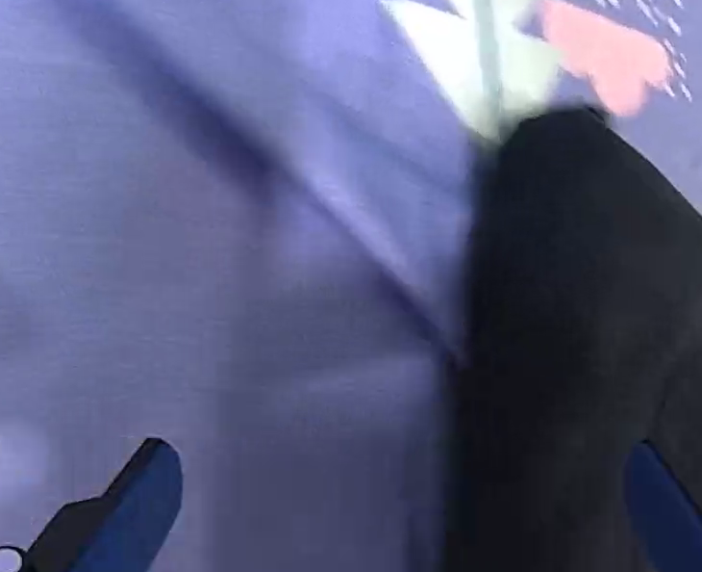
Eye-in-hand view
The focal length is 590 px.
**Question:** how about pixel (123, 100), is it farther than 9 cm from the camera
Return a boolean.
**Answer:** true

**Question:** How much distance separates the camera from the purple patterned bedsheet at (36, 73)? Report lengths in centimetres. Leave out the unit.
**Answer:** 13.3

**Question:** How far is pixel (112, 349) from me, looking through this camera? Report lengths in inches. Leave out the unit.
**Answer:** 5.6

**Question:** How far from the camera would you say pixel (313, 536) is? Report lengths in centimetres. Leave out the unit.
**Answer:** 16.5

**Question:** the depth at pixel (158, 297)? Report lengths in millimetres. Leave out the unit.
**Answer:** 149

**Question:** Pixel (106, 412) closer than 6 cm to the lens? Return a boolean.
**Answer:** false

